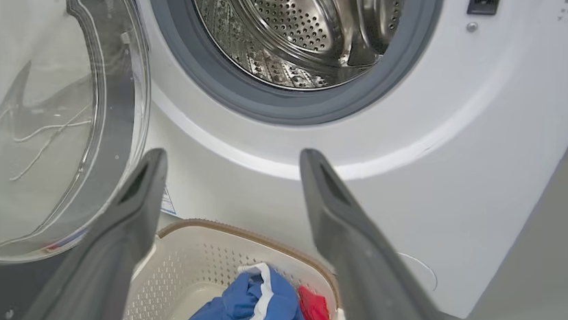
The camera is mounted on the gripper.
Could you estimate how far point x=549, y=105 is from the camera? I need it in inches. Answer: 13.1
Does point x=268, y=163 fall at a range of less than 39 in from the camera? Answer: Yes
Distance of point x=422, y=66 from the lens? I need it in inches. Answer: 14.5
